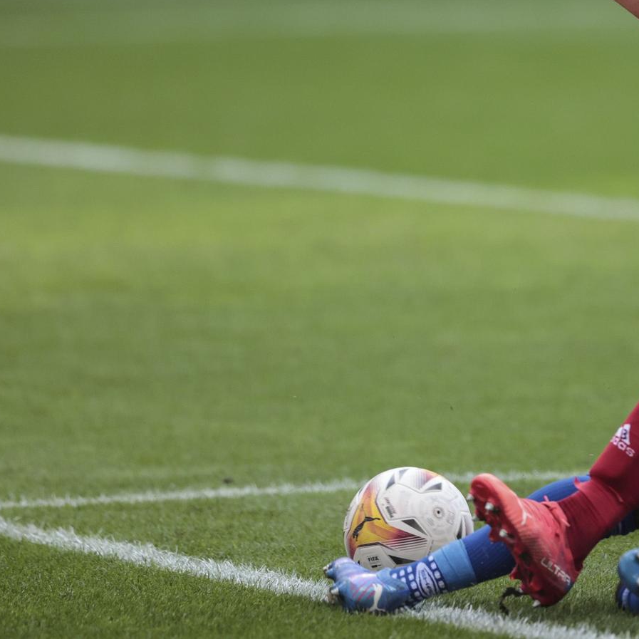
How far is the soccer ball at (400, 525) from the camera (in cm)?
906.2
